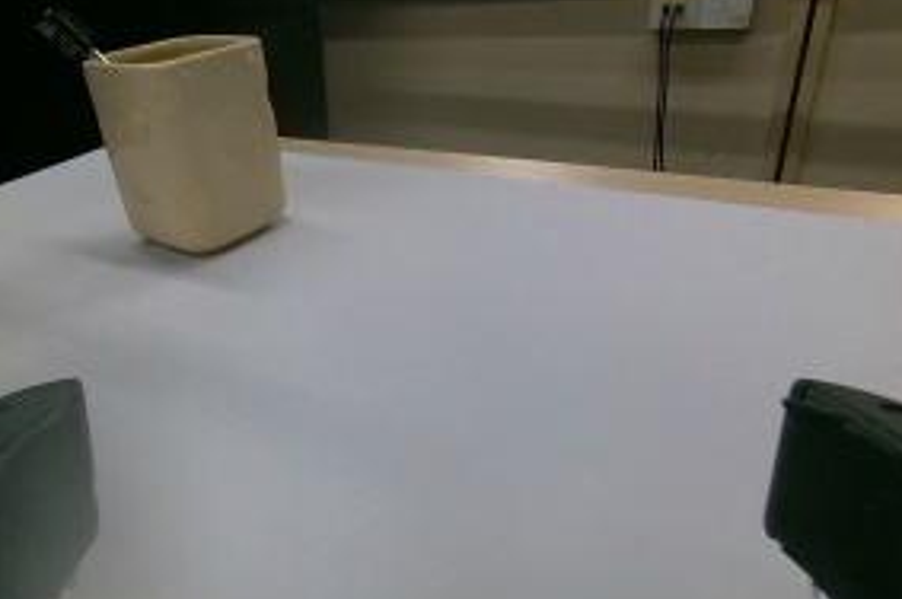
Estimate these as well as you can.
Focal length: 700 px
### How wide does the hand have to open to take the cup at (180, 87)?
I'd estimate 3.8 in.

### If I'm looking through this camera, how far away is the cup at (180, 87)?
Depth: 14.1 in.

